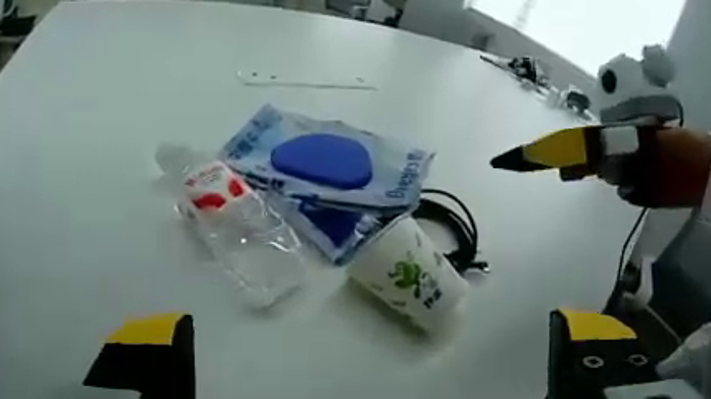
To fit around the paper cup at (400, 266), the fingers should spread 58 millimeters.
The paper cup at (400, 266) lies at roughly 255 millimeters from the camera.
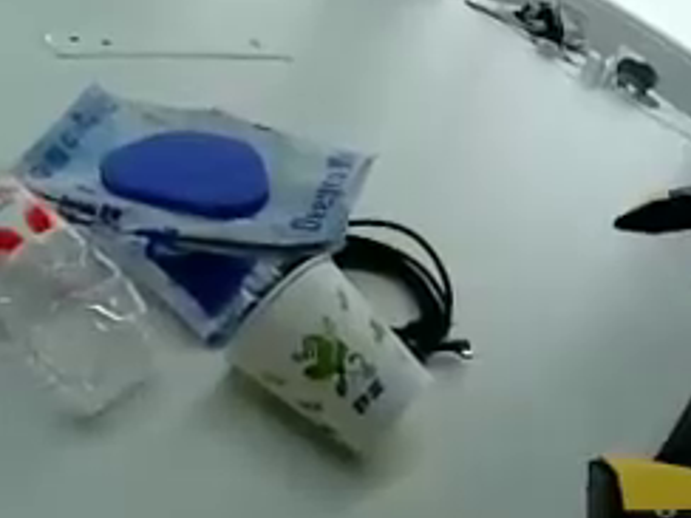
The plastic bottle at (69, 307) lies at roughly 249 millimeters from the camera.
